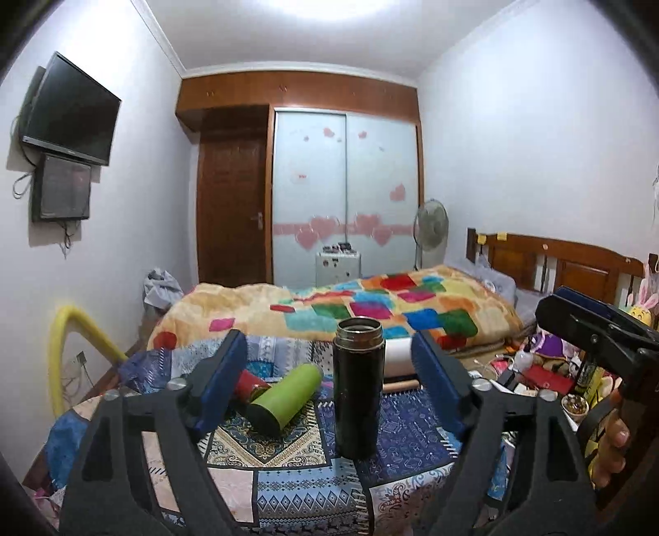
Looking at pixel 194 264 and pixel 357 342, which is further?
pixel 194 264

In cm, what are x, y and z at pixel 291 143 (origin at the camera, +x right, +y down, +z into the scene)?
(-36.3, -114.6, 217.3)

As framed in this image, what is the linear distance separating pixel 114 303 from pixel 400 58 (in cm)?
310.2

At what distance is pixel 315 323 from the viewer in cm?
81.8

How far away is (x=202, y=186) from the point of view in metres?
2.620

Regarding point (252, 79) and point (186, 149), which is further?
point (186, 149)

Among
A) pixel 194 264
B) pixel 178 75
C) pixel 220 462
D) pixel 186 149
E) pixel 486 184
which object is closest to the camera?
pixel 220 462

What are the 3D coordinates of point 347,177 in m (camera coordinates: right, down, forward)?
(0.161, -0.834, 2.300)

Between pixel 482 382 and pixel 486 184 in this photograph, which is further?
pixel 486 184

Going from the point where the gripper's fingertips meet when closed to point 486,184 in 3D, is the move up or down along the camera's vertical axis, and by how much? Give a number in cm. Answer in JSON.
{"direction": "up", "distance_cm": 62.4}

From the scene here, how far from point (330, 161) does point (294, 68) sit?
3.615 feet

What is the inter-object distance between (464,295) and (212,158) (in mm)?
2899

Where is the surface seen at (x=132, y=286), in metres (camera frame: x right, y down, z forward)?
(-1.418, 0.151, 1.407)

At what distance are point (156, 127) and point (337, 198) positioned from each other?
1.829 meters

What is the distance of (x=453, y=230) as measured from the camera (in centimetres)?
198.9

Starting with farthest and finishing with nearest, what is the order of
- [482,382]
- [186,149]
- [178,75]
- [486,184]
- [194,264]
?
[194,264] > [186,149] > [178,75] > [486,184] > [482,382]

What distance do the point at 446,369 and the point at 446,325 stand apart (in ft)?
3.126

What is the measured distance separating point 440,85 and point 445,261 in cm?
170.7

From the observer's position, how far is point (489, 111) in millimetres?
1305

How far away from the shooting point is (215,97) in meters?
1.905

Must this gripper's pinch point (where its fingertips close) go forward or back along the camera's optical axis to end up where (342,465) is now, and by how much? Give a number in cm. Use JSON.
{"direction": "forward", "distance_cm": 14.2}

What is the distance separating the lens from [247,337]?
2.306 ft

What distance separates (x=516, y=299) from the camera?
3.588 feet

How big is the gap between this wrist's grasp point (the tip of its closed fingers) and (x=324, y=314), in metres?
0.786

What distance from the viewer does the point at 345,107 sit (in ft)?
7.052

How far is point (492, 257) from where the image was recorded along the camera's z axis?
1486 mm

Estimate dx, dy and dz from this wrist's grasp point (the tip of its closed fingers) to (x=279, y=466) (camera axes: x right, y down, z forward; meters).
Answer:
(-0.070, 0.246, 0.136)
